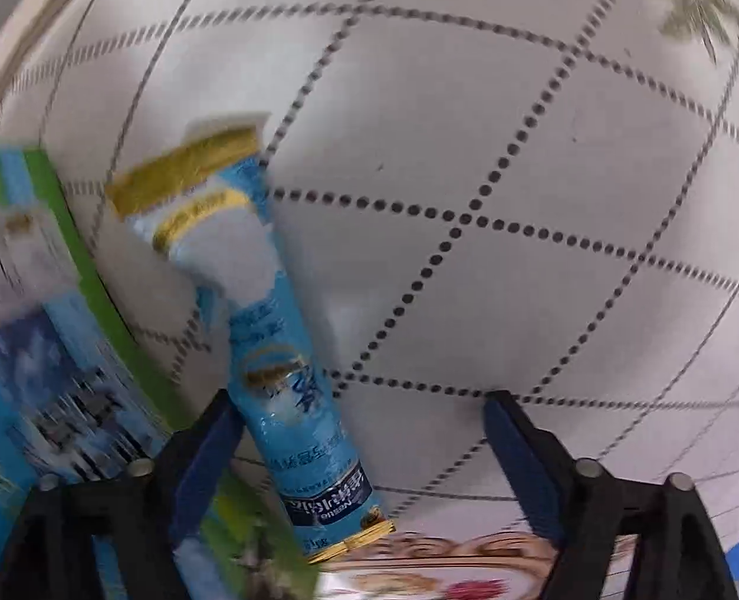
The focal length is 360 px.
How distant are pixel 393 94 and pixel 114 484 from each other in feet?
0.325

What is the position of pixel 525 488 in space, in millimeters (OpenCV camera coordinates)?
(36, 44, 70)

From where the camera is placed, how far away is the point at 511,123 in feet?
0.209

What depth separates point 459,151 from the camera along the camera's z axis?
68mm

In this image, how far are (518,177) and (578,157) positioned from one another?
0.015 m

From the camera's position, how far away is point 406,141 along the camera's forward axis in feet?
0.225

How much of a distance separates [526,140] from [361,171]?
36mm

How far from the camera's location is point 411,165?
0.071 meters

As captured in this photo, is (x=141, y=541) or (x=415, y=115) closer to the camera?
(x=141, y=541)

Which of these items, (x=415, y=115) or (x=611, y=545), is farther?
(x=415, y=115)

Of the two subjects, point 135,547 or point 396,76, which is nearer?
point 135,547

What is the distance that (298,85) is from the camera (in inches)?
2.58

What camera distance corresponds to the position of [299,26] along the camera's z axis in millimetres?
59

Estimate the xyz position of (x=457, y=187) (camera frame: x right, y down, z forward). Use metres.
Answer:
(0.019, -0.023, 0.071)

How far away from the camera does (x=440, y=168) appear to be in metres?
0.070

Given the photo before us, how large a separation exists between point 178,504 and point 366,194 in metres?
0.076

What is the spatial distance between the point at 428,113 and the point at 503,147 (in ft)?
0.055

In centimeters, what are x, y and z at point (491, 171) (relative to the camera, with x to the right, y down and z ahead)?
(2.5, -2.7, 6.9)

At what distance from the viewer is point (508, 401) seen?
92mm

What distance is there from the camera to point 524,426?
82 millimetres

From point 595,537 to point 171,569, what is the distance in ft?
0.231
